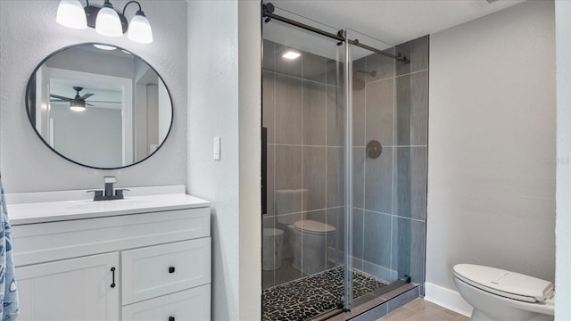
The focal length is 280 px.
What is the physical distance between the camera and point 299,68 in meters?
2.09

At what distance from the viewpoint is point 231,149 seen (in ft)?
4.64

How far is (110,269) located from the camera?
4.36 feet

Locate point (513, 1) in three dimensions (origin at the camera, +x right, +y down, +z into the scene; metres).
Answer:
(1.48, -1.03, 1.80)

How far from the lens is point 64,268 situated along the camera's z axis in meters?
1.24

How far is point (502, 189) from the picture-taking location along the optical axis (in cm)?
190

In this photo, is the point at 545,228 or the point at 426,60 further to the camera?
the point at 426,60

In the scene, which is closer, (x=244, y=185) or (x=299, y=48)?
(x=244, y=185)

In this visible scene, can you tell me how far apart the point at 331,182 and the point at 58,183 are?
1.76m

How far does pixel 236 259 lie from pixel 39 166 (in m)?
1.26

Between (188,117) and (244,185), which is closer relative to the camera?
(244,185)

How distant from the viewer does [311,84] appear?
83.7 inches

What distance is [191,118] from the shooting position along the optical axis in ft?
6.44

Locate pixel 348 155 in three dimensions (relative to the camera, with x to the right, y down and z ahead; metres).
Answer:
(0.48, -0.04, 2.10)

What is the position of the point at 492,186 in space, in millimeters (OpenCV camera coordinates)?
(1450, 184, 1943)

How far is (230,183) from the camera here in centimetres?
143

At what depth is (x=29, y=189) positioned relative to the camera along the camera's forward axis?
5.06 feet

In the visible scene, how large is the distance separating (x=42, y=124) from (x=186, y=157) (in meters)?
0.82

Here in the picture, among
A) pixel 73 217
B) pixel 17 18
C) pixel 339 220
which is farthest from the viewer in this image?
pixel 339 220

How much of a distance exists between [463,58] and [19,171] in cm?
297

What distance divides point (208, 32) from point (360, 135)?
1.32 m

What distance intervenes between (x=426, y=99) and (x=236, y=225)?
1894 mm

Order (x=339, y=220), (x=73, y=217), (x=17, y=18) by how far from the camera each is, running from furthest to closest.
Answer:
(x=339, y=220) → (x=17, y=18) → (x=73, y=217)
